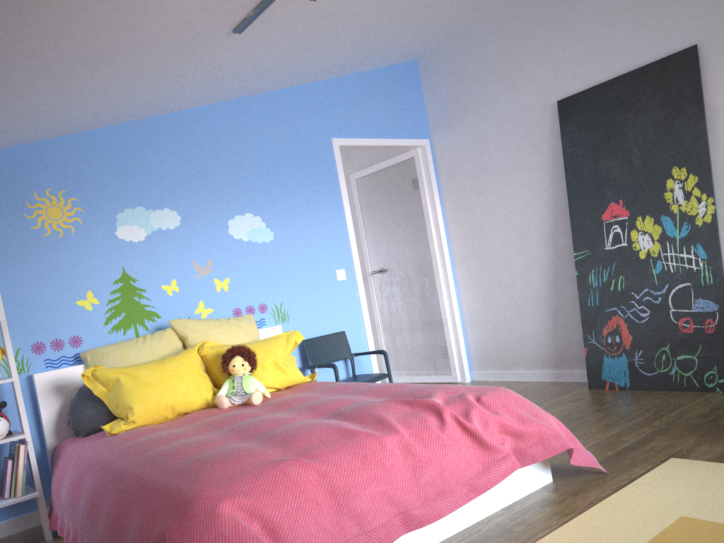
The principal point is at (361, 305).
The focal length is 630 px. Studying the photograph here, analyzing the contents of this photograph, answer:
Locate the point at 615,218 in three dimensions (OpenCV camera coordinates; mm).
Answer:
(1654, -569, 4086)

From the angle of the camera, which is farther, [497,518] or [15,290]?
[15,290]

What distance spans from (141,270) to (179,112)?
1079 millimetres

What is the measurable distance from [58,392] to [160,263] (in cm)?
97

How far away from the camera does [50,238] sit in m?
3.54

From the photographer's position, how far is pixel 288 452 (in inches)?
84.8

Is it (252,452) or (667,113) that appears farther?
(667,113)

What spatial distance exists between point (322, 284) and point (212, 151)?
121 cm

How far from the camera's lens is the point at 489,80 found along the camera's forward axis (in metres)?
4.85

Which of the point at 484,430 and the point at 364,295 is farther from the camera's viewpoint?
the point at 364,295

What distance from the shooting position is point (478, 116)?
4991mm

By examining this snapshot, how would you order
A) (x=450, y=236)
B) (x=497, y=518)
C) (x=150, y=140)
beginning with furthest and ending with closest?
1. (x=450, y=236)
2. (x=150, y=140)
3. (x=497, y=518)

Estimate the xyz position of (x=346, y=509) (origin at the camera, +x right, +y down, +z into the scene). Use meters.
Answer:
(-0.05, 0.65, 1.99)

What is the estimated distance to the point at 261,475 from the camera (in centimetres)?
197

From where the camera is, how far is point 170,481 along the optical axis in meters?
2.08

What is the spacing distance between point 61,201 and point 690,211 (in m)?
3.67

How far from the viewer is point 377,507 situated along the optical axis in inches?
80.4

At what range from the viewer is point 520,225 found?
4.84m

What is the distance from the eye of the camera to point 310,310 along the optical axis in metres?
4.54

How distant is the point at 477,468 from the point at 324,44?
2706 mm

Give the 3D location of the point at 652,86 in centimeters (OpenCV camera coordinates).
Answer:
(178, -135, 385)

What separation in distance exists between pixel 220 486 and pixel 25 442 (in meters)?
1.70

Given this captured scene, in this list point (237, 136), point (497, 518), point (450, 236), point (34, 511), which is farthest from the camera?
point (450, 236)
